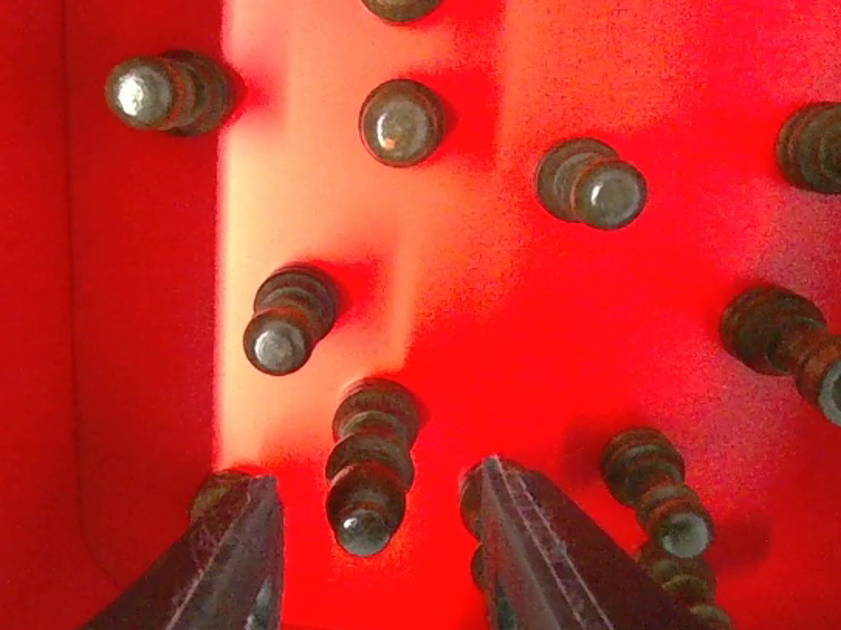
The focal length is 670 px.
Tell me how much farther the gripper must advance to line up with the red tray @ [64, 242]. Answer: 4.5 cm
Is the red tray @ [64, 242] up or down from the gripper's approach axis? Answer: up
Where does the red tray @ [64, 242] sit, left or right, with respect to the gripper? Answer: left
